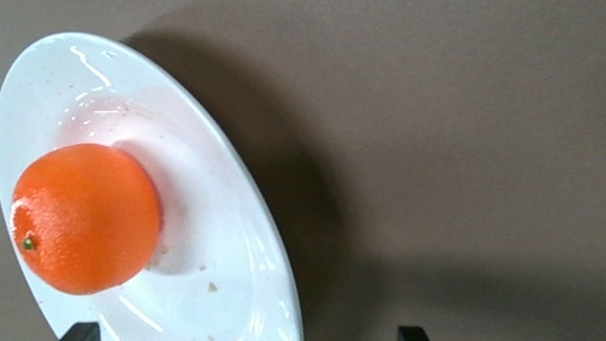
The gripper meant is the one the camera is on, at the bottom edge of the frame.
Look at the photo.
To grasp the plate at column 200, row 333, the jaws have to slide left.
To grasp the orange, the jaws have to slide left.
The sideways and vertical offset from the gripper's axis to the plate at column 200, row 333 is 0.037 m to the left and 0.055 m down.
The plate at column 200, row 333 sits 0.283 m from the camera.
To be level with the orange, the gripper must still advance 0.072 m.
